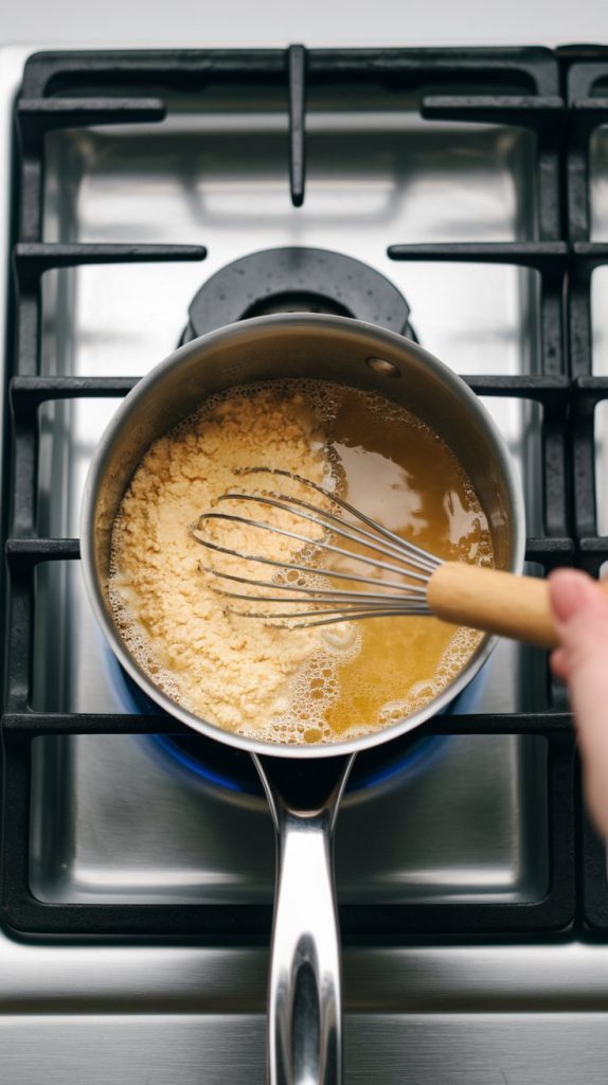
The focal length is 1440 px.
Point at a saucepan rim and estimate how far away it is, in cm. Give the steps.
Pixel: (96, 480)
Endpoints: (255, 753), (318, 314)
Apparent size = sqrt((318 - 255)**2 + (753 - 314)**2) = 443 px
Actual size ~ 18.2 cm
Depth = focal length * actual size / apparent size = 1440 * 18.2 / 443 = 59.2 cm
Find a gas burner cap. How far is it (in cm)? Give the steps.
Pixel: (296, 289)
Endpoints: (194, 297), (395, 289)
Apparent size = sqrt((395 - 194)**2 + (297 - 289)**2) = 201 px
Actual size ~ 9.1 cm
Depth = focal length * actual size / apparent size = 1440 * 9.1 / 201 = 65.2 cm
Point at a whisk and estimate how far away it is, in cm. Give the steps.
Pixel: (379, 557)
Endpoints: (191, 529), (552, 617)
Apparent size = sqrt((552 - 191)**2 + (617 - 529)**2) = 372 px
Actual size ~ 16.1 cm
Depth = focal length * actual size / apparent size = 1440 * 16.1 / 372 = 62.3 cm
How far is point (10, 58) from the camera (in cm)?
67.2
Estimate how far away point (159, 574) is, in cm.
63.7
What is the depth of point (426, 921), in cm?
63.2
